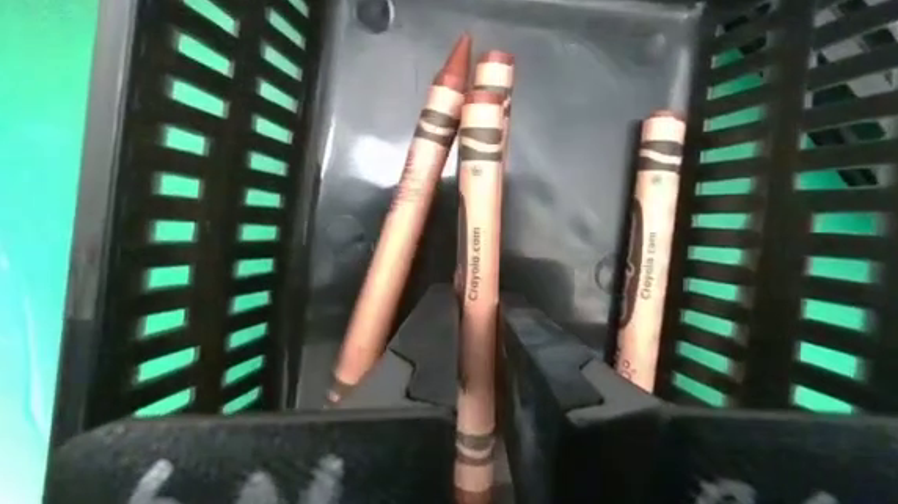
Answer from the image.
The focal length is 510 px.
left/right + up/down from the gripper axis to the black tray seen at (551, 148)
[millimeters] right by 18; up by 31
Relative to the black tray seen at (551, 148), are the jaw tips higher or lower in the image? lower
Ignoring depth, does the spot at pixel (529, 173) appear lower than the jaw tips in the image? no
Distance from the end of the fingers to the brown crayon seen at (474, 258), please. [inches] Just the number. 0.7
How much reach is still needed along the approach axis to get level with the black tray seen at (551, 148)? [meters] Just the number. 0.023
